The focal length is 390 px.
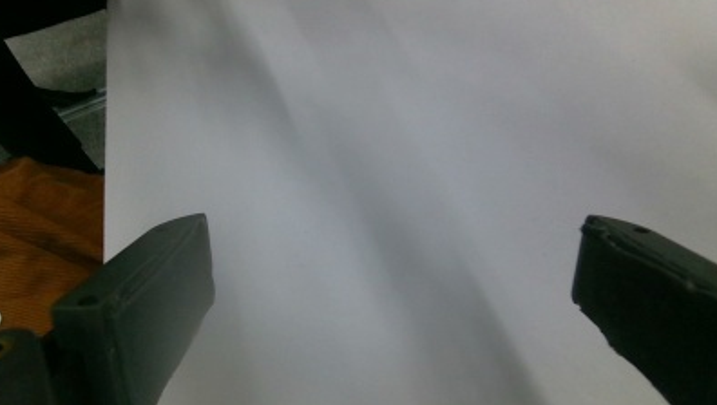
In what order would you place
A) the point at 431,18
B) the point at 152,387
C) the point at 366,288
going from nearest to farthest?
the point at 152,387 < the point at 366,288 < the point at 431,18

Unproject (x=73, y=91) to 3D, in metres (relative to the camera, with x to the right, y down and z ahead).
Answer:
(-0.823, -0.322, 1.119)

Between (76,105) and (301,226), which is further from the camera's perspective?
(76,105)

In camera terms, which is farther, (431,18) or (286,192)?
(431,18)

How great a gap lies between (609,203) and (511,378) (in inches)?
3.21

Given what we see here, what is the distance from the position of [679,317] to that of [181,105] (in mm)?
231

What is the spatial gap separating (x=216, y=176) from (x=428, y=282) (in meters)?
0.115

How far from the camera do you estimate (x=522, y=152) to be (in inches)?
6.93

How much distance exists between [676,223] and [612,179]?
0.027m

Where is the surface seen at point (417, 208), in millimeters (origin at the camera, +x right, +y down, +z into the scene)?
(25, 3, 170)

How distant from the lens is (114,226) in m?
0.187

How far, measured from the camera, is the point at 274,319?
156 mm

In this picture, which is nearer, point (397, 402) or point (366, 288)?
point (397, 402)

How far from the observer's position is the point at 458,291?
0.151m

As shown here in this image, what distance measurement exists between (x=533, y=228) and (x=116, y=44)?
27.7cm

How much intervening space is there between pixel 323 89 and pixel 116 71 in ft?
0.454

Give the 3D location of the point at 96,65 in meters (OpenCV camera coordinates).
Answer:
(-0.781, -0.409, 1.160)

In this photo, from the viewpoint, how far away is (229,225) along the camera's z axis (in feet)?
0.591

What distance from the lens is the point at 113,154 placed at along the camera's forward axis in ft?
0.690

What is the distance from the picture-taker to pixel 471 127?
0.186 m

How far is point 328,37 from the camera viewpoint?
231 millimetres

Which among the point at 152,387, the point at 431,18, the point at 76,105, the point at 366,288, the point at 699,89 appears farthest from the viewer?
the point at 76,105

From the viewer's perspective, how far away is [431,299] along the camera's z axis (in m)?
0.152
